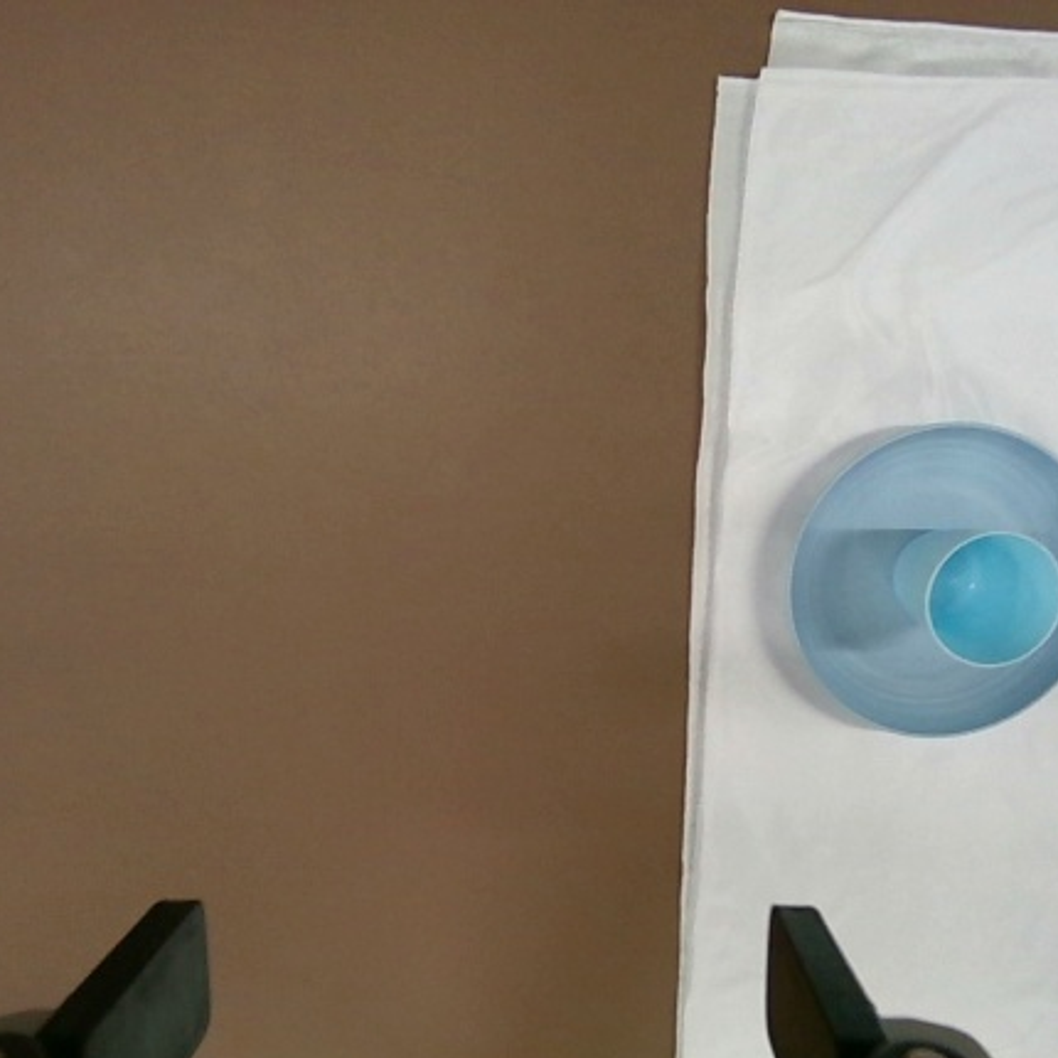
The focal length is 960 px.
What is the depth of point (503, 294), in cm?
57.5
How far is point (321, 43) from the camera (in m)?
0.547
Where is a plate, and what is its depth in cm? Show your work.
Location: (852, 616)
Opposite edges: (947, 426), (947, 734)
Apparent size = 734 - 426 = 308 px
Physical size ≈ 19.5 cm
Depth = focal length * physical size / apparent size = 960 * 19.5 / 308 = 60.8 cm
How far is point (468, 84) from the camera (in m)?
0.551
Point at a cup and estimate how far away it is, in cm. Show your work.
Location: (992, 596)
Opposite edges: (979, 532), (979, 665)
Apparent size = 665 - 532 = 133 px
Physical size ≈ 7.8 cm
Depth = focal length * physical size / apparent size = 960 * 7.8 / 133 = 56.3 cm
